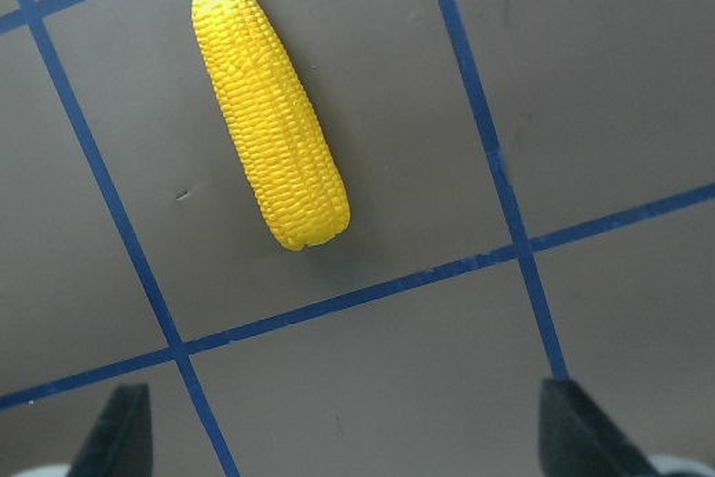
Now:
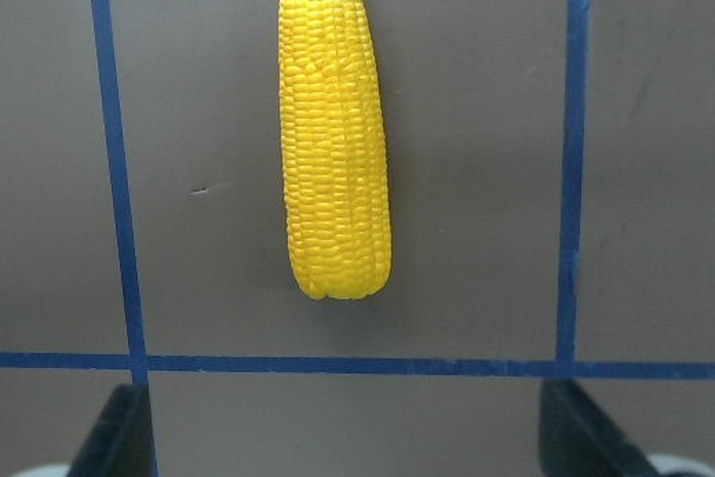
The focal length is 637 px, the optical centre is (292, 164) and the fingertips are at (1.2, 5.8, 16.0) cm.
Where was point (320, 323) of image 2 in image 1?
[313, 272]
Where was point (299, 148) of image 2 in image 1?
[244, 135]
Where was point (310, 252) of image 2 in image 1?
[279, 214]
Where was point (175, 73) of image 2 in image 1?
[131, 106]
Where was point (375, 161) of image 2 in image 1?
[307, 127]
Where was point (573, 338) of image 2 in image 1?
[521, 220]
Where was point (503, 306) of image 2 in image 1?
[457, 213]
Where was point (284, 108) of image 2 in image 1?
[223, 107]
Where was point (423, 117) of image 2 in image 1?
[341, 82]
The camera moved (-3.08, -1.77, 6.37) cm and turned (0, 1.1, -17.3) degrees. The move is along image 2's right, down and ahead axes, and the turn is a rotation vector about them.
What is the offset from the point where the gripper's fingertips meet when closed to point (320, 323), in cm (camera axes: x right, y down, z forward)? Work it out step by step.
Match in image 1: (313, 272)
Lens distortion: small
Corrected for the turn = (313, 272) rotated by (0, -1.1, 17.3) degrees = (268, 272)
Disparity in x = 268 - 320 = -52 px
Pixels from centre = 268 - 292 = -24 px
Depth = (focal length × move right - pixels from centre × move ahead) / disparity = (637 × (-3.08) - (-24) × 6.37) / (-52) = (-1961.96 - (-152.88)) / (-52) = -1809.08 / (-52) = 34.8 cm
Right of the camera = (x - centre x) × depth / focal length = (320 - 292) × 34.8 / 637 = 1.5 cm
Down from the camera = (y - centre y) × depth / focal length = (323 - 164) × 34.8 / 637 = 8.7 cm
Offset = (right, down, depth) - fingertips = (1.5, 8.7, 34.8) - (1.2, 5.8, 16.0) = (0.3, 2.9, 18.8) cm
Between the fingers? no
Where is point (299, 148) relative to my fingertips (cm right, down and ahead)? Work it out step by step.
Match in image 1: (244, 135)
Lens distortion: small
Corrected for the turn = (244, 135) rotated by (0, -1.1, 17.3) degrees = (243, 120)
Disparity in x = 243 - 299 = -56 px
Pixels from centre = 243 - 292 = -49 px
Depth = (focal length × move right - pixels from centre × move ahead) / disparity = (637 × (-3.08) - (-49) × 6.37) / (-56) = (-1961.96 - (-312.13)) / (-56) = -1649.83 / (-56) = 29.5 cm
Right of the camera = (x - centre x) × depth / focal length = (299 - 292) × 29.5 / 637 = 0.3 cm
Down from the camera = (y - centre y) × depth / focal length = (148 - 164) × 29.5 / 637 = -0.7 cm
Offset = (right, down, depth) - fingertips = (0.3, -0.7, 29.5) - (1.2, 5.8, 16.0) = (-0.9, -6.5, 13.5) cm
Between the fingers? no
